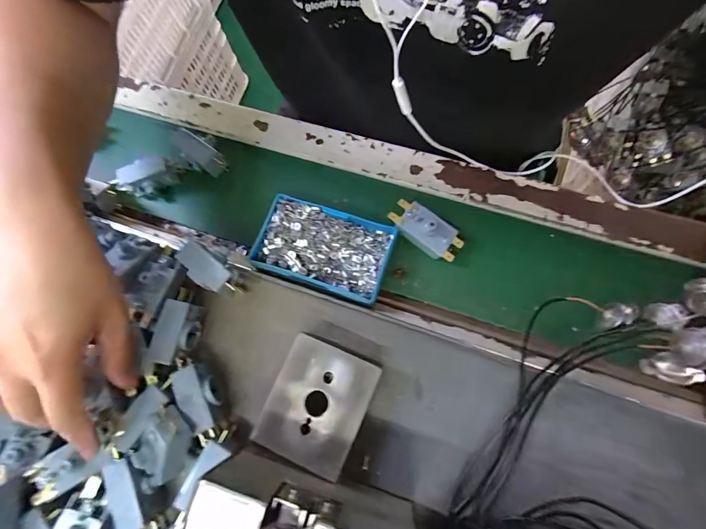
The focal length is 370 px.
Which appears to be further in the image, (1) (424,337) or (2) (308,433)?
(1) (424,337)

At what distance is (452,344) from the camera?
0.993 feet

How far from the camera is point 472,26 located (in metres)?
0.231

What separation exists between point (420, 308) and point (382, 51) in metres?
0.211

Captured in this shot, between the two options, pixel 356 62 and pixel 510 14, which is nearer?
pixel 510 14

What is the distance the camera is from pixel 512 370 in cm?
27.8

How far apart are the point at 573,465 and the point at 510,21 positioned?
295mm

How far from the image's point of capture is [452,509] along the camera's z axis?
257 mm

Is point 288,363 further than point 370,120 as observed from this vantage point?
No

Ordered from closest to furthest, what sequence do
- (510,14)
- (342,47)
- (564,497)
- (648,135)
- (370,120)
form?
(510,14) < (564,497) < (342,47) < (370,120) < (648,135)

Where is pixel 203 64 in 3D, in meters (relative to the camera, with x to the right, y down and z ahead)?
(-0.414, -0.552, 1.000)

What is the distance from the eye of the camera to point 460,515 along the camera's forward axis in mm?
254

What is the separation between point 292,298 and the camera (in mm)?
303

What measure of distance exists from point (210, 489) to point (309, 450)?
71 millimetres

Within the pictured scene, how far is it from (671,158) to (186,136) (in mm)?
587

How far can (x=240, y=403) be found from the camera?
288mm

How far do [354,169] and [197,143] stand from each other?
0.510ft

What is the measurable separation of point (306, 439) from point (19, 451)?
20.2 cm

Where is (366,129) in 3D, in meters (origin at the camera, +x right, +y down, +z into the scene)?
(0.013, -0.135, 0.364)

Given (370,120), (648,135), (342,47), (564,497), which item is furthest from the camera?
(648,135)

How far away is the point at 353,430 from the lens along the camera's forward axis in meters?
0.252

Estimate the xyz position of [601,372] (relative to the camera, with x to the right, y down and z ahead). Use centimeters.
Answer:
(20.3, 8.8, 30.2)

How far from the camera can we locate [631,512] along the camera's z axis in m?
0.243
